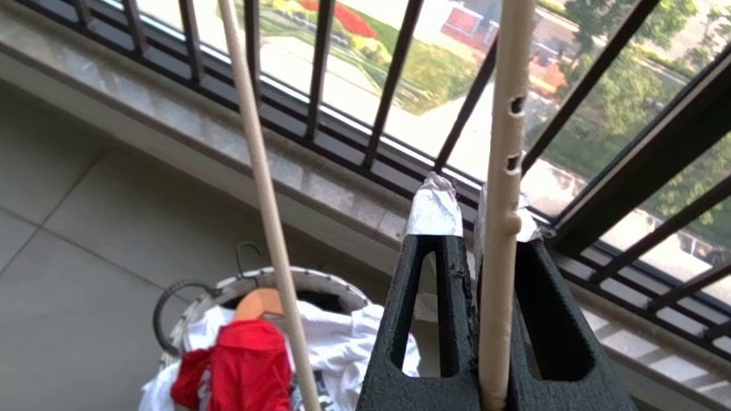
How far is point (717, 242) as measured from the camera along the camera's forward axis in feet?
3.068

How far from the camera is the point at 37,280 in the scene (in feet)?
4.331

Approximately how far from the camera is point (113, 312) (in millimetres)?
1308

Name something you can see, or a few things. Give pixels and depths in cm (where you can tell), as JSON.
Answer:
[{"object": "white shirt", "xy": [352, 345], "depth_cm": 97.5}, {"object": "laundry basket", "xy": [307, 281]}]

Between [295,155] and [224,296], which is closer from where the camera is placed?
[224,296]

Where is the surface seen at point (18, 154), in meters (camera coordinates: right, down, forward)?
(-0.799, -0.117, 1.436)

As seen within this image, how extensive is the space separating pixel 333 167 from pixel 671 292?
0.698 meters

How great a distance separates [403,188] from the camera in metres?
1.142

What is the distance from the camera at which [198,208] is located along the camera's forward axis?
1426 mm

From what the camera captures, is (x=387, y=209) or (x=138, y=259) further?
(x=138, y=259)

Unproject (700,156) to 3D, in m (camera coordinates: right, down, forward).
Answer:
(0.483, -0.070, 0.802)

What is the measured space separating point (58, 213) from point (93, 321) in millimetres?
270

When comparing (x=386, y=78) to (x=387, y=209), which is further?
(x=387, y=209)

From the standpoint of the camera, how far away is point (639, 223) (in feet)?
3.301

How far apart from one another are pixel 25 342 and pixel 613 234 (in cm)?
120.5

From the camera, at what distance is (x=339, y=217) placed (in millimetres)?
1186

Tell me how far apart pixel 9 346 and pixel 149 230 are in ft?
1.169

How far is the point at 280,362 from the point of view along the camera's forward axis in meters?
0.909
